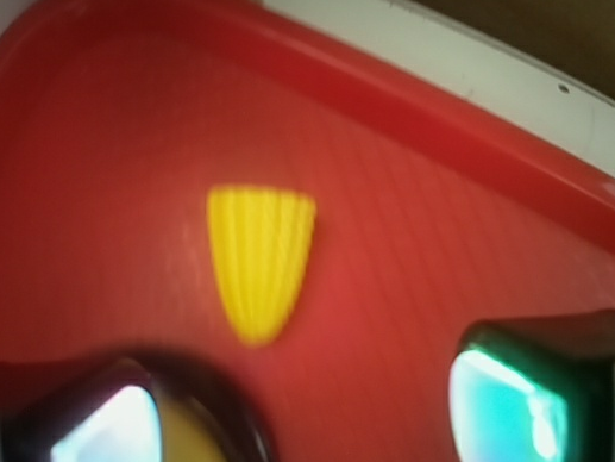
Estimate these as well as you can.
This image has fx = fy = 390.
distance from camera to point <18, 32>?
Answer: It's 13.0 cm away.
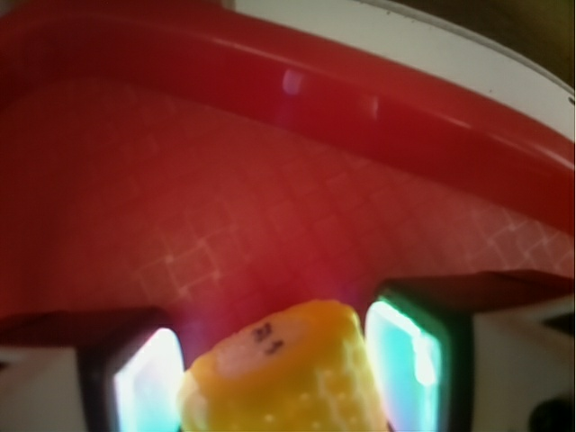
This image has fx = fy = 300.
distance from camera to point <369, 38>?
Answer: It's 8.6 cm away.
